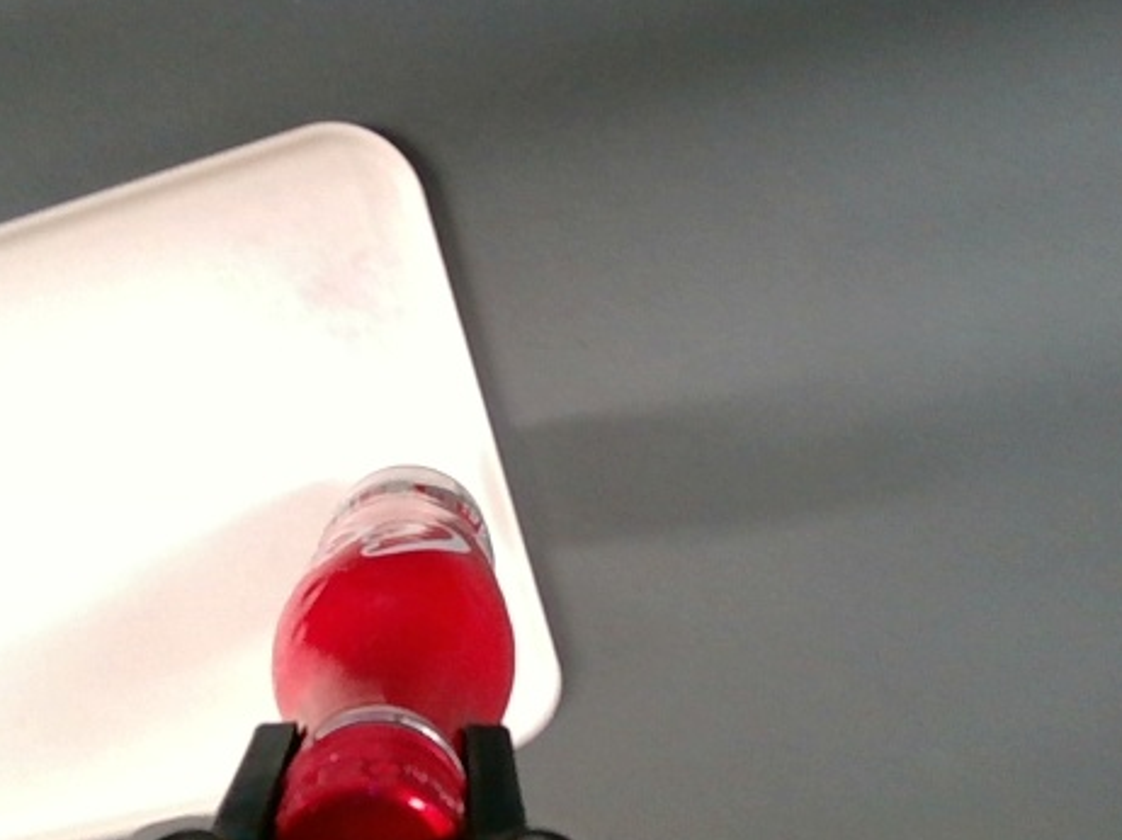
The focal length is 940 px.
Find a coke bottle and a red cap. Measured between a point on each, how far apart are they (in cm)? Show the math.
Coke bottle: pixel (394, 651), depth: about 16.7 cm
Red cap: pixel (372, 814), depth: about 12.0 cm
Difference across the image: about 1.1 cm
Depth difference = 16.7 - 12.0 = 4.7 cm
Straight-line distance = sqrt(difference across the image^2 + depth difference^2) = sqrt(1.1^2 + 4.7^2) = 4.8 cm
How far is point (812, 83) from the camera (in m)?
0.34
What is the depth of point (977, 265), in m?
0.36
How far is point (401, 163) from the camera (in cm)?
35.3
